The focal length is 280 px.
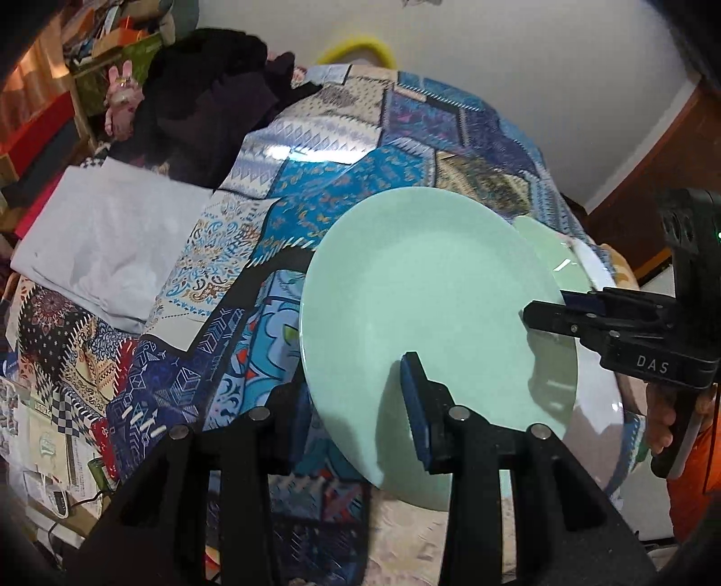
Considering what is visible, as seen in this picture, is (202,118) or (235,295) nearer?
(235,295)

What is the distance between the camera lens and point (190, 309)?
8.84 inches

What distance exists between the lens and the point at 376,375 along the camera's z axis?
0.117 m

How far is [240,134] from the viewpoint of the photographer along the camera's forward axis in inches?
15.10

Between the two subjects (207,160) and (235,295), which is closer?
(235,295)

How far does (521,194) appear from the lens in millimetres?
473

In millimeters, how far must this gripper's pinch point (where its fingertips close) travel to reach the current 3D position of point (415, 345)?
28

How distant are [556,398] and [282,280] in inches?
9.03

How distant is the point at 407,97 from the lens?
0.558 meters

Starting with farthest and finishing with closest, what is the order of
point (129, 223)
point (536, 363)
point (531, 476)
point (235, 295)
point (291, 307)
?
1. point (129, 223)
2. point (235, 295)
3. point (291, 307)
4. point (536, 363)
5. point (531, 476)

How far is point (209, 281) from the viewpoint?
0.851 ft

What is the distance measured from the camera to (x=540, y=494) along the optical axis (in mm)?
42

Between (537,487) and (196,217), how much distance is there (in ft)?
1.484

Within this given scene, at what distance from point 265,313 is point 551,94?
1.843m

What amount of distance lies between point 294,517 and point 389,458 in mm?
105

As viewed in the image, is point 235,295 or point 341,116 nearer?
point 235,295

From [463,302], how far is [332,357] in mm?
85

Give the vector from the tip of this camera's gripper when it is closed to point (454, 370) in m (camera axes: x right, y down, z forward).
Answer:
(0.049, 0.007, 0.005)

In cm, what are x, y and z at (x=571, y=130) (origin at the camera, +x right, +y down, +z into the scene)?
(137.8, -105.5, 119.1)

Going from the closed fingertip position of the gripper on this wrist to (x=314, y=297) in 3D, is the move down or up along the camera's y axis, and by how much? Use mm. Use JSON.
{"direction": "up", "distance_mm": 32}

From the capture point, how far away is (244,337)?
0.217 meters

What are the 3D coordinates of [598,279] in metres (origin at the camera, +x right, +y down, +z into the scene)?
(0.418, -0.022, 0.355)

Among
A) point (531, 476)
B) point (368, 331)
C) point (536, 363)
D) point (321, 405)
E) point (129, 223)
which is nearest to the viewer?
point (531, 476)

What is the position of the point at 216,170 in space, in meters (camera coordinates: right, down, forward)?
(-0.234, -0.194, 0.371)

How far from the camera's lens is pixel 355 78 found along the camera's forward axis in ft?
1.823

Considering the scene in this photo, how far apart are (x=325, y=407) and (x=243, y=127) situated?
1.558ft

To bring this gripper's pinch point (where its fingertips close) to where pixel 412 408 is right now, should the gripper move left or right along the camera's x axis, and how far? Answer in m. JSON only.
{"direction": "right", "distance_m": 0.018}
